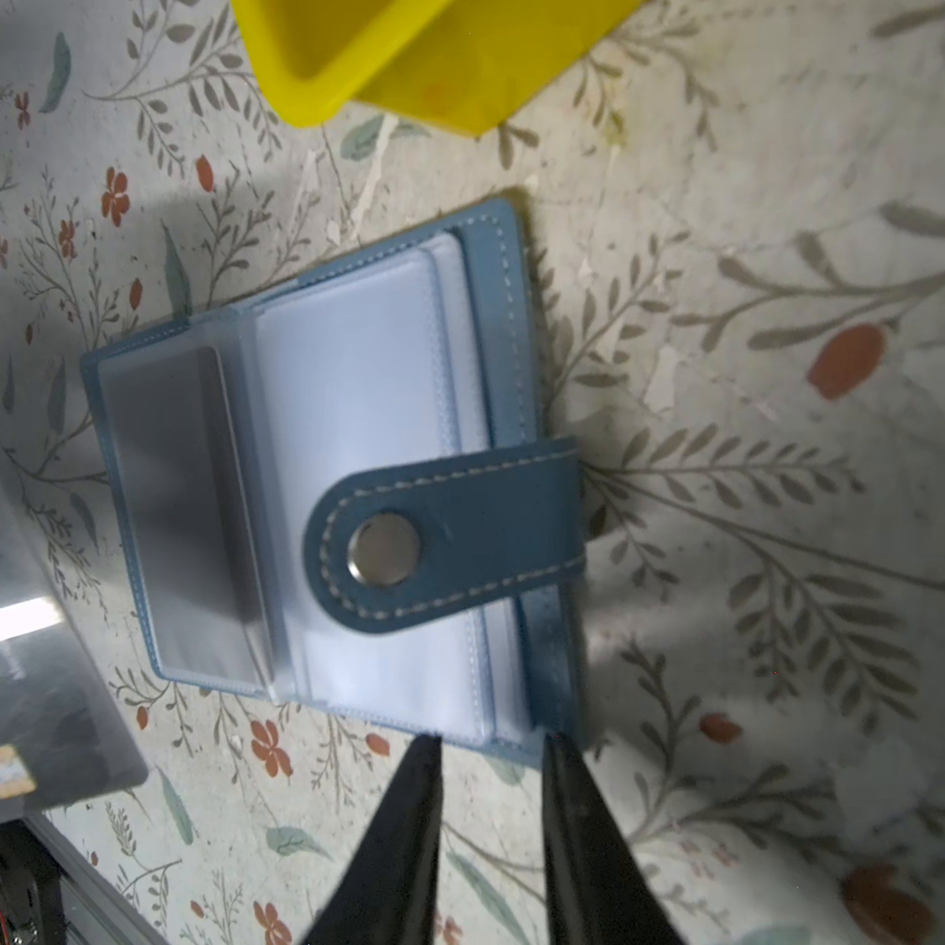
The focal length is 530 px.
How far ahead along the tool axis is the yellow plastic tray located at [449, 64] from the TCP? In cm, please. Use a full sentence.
Only counting the approach direction, the yellow plastic tray located at [449, 64] is forward of the fingertip plane by 2.5 centimeters.
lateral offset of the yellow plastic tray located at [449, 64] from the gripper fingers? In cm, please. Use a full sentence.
Measured sideways from the fingers, the position of the yellow plastic tray located at [449, 64] is 0.7 centimeters to the left.
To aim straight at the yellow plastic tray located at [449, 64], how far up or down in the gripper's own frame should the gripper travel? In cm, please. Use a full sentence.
The up/down move of the end effector in its own frame that lines it up with the yellow plastic tray located at [449, 64] is 10.1 centimeters up.
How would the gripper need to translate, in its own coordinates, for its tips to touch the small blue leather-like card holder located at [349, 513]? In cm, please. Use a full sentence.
The arm brings its fingertips to the small blue leather-like card holder located at [349, 513] by translating the gripper 2.0 centimeters to the left, 5.1 centimeters up and 0.2 centimeters back.
